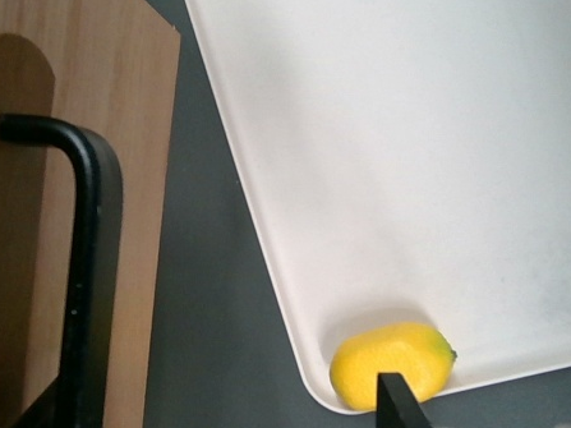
the surface at column 300, row 201 distance from lens:
37.8 cm
the surface at column 437, row 18 depth from viewpoint:
35.8 cm
distance the surface at column 446, row 318 to the surface at column 115, row 22:
28.6 cm
farther-by the surface at column 446, row 318 vs the surface at column 21, row 27:
21.0 cm
the surface at column 115, row 22 depth estimate:
19.8 cm
